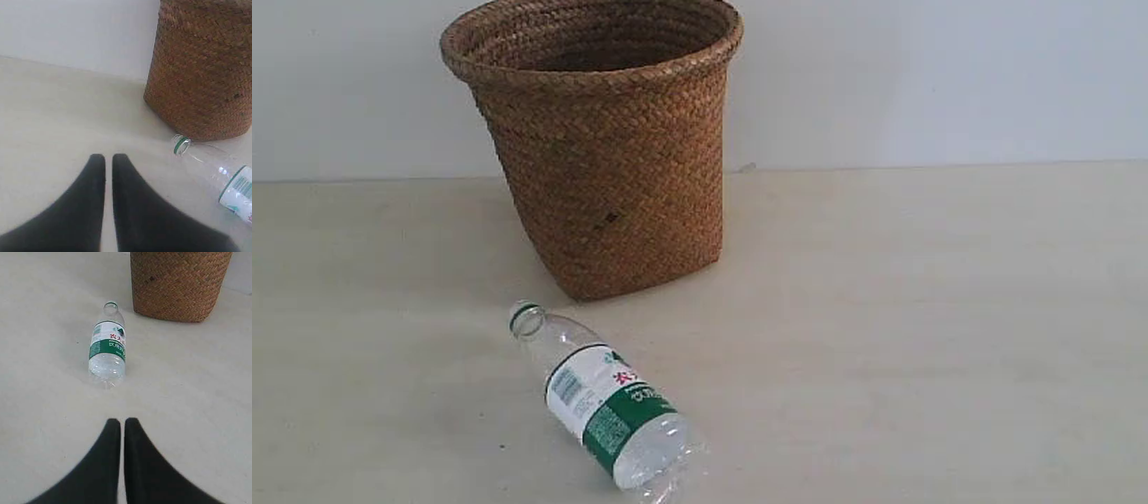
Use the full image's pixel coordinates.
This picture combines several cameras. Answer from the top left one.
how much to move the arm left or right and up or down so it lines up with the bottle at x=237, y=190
right: 16.1 cm / down: 15.0 cm
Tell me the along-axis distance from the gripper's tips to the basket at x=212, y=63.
around 30.8 cm
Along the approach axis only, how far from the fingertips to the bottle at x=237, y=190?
around 19.6 cm
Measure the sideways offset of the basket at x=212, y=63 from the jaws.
right: 15.0 cm
